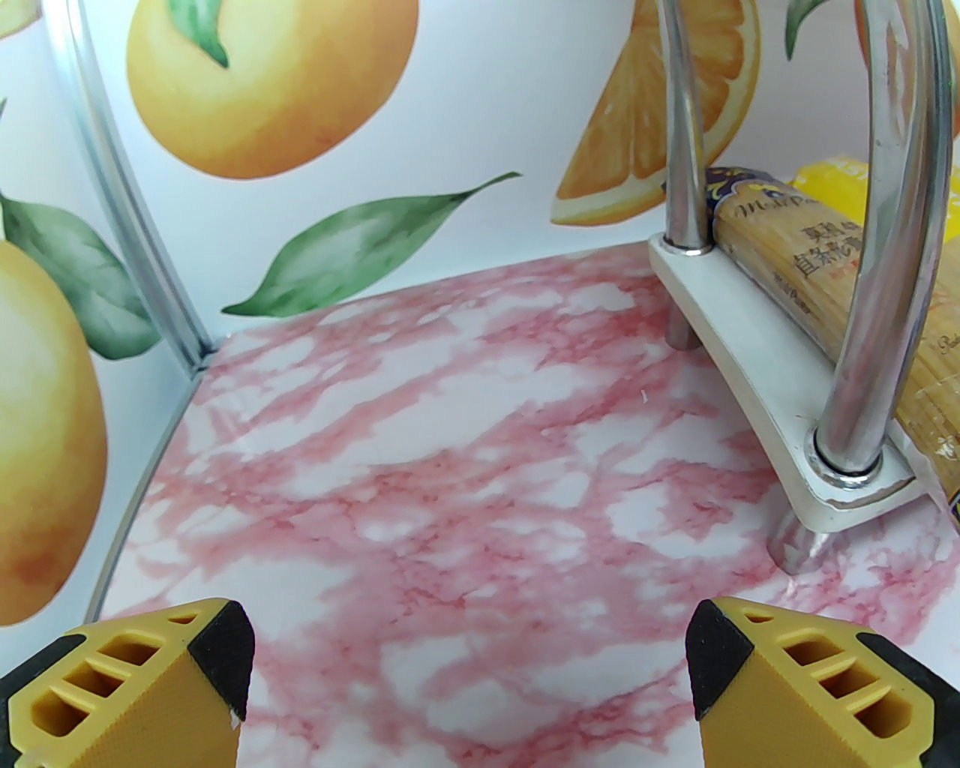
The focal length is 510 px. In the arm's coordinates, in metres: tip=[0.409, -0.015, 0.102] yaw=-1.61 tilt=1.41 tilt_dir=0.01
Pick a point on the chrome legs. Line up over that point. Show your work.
Chrome legs: at (878, 264)
Going straight down, the gripper lands at: (511, 728)
Offset right in the image ≈ 0.115 m
Offset up in the image ≈ 0.035 m
Image right, in the arm's axes = (cos(yaw), sin(yaw)) = (cos(-1.61), sin(-1.61)) = (-0.039, -0.999)
Image up, in the arm's axes = (-sin(yaw), cos(yaw)) = (0.999, -0.039)
Move = offset right × image right + offset up × image up = 0.115 × (-0.039, -0.999) + 0.035 × (0.999, -0.039) = (0.030, -0.116) m
New position = tip + move = (0.409, -0.015) + (0.030, -0.116) = (0.439, -0.131) m
Distance to move = √(0.030² + (-0.116)²) = 0.120 m
Lined up to begin with (within 0.02 m)? 0.120 ≥ 0.02, so no
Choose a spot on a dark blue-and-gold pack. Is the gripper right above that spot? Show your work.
Dark blue-and-gold pack: at (788, 254)
Going straight down, the gripper lands at: (511, 728)
Offset right in the image ≈ 0.149 m
Offset up in the image ≈ 0.123 m
Image right, in the arm's axes = (cos(yaw), sin(yaw)) = (cos(-1.61), sin(-1.61)) = (-0.039, -0.999)
Image up, in the arm's axes = (-sin(yaw), cos(yaw)) = (0.999, -0.039)
Move = offset right × image right + offset up × image up = 0.149 × (-0.039, -0.999) + 0.123 × (0.999, -0.039) = (0.117, -0.154) m
New position = tip + move = (0.409, -0.015) + (0.117, -0.154) = (0.526, -0.169) m
Distance to move = √(0.117² + (-0.154)²) = 0.193 m
Lined up (within 0.02 m)? 0.193 ≥ 0.02, so no
